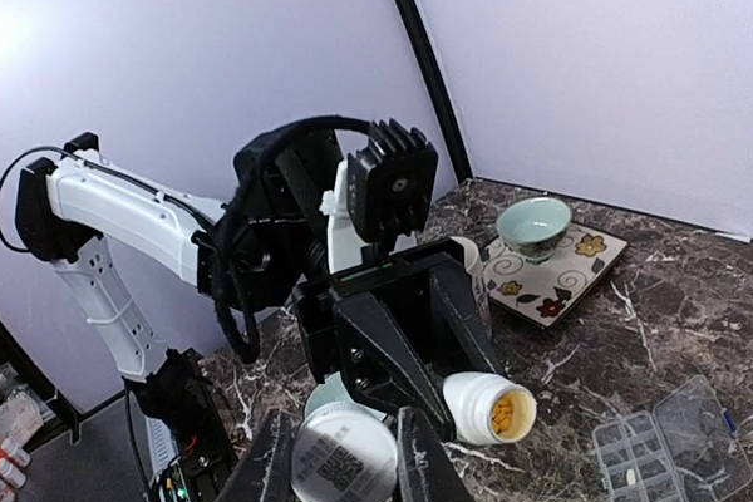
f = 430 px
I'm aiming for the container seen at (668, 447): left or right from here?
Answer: Confirmed: right.
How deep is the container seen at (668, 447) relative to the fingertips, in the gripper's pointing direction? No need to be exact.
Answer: The container seen at (668, 447) is 10 centimeters ahead.
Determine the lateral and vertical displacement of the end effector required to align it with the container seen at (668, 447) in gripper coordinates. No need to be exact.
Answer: Shift 32 centimeters right and 25 centimeters down.
